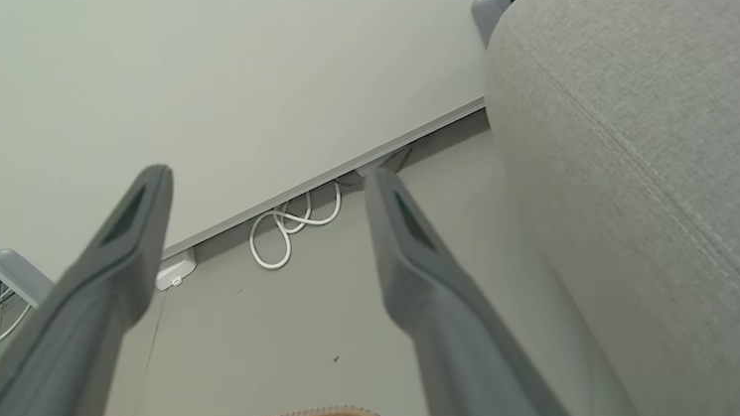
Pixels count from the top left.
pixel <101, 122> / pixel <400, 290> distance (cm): 76.9
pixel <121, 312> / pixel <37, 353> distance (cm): 1.7
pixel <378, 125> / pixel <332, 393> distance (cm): 41.2
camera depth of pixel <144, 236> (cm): 8.1
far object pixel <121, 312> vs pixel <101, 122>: pixel <101, 122>
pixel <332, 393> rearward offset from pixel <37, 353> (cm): 59.0
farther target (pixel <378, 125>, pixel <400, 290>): pixel <378, 125>
